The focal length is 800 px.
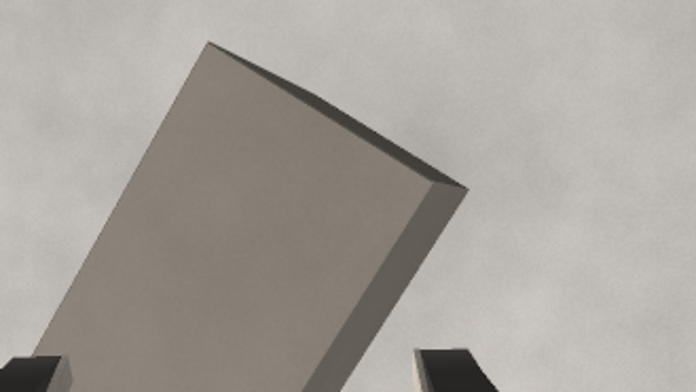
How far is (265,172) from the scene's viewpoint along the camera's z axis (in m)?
0.168

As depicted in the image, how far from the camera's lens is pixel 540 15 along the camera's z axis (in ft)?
0.783

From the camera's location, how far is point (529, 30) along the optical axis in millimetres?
239

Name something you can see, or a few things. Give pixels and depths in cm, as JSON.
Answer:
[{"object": "block", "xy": [218, 327], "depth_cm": 17.0}]

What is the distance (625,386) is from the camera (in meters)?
0.232
